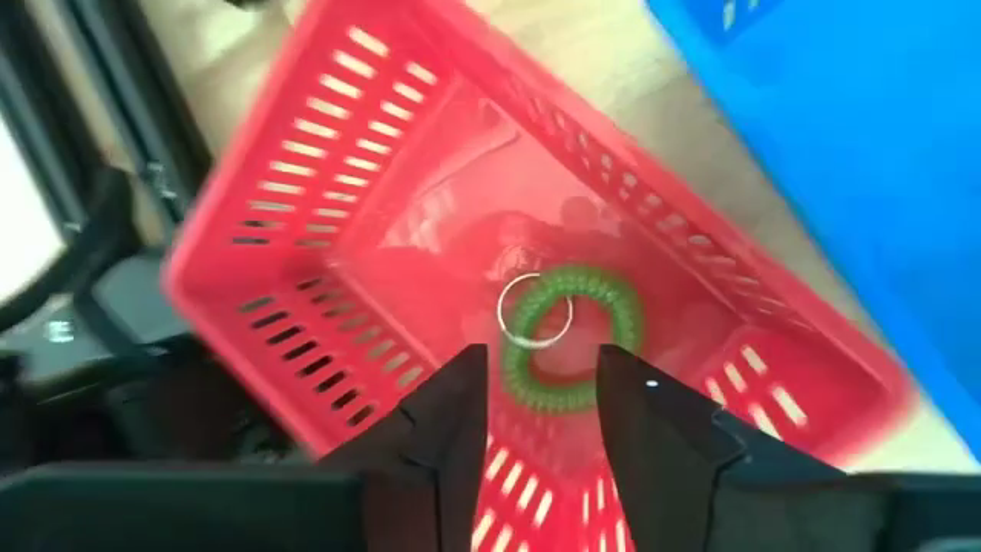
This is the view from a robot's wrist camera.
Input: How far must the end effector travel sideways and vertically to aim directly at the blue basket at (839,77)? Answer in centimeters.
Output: Right 8.2cm; up 6.2cm
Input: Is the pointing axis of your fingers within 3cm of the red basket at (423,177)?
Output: No
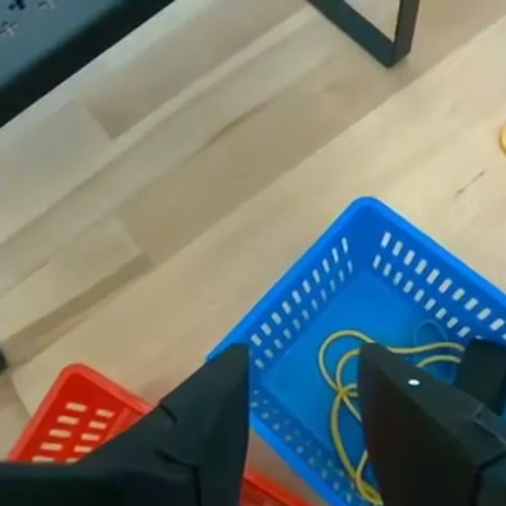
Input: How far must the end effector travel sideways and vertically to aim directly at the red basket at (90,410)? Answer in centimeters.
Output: Left 9.4cm; down 9.1cm
